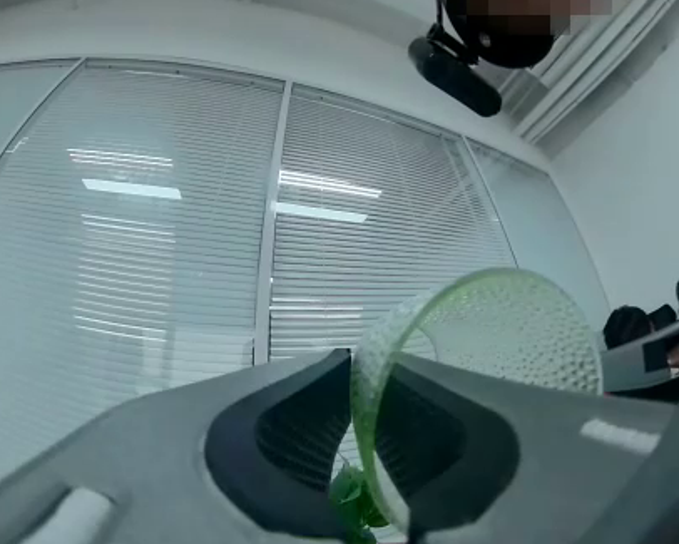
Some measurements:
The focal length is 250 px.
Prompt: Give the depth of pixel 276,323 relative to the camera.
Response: ~65.4 cm

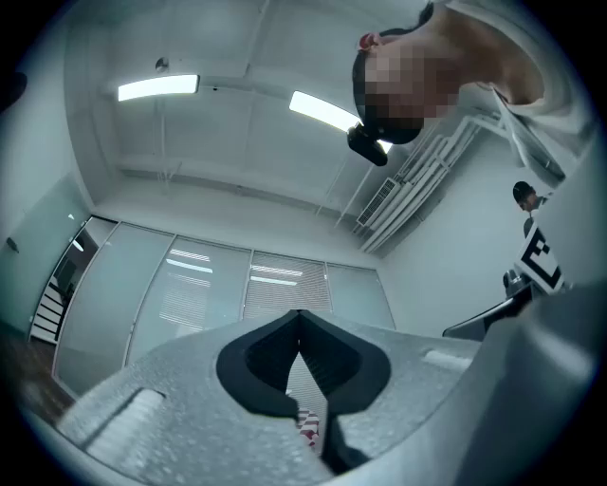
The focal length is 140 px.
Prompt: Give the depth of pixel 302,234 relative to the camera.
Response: ~245.9 cm

